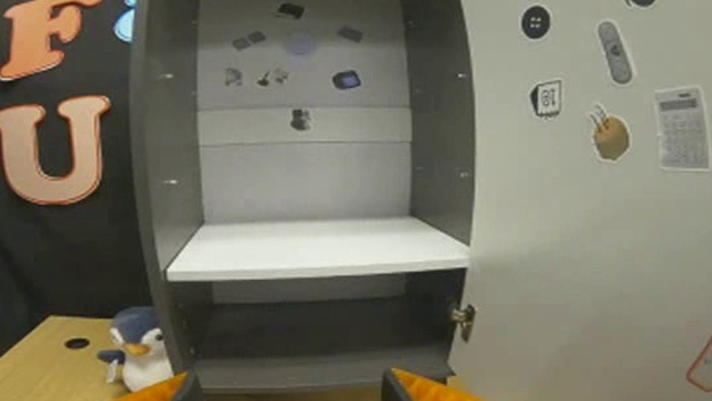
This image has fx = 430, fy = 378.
What is the depth value of the penguin at [134, 355] (centimetres)?
About 54.4 centimeters
What is the depth value of the cabinet at [313, 250] (centimetres)?
About 59.5 centimeters
What is the depth value of pixel [643, 229] (centimetres)?
About 23.7 centimeters
What is the depth value of pixel [229, 82] (centimetres)?
About 78.4 centimeters
What is the depth value of pixel [577, 274] (centimetres)?
About 31.4 centimeters
What is the depth value of pixel [210, 235] (centimetres)?
About 69.6 centimeters
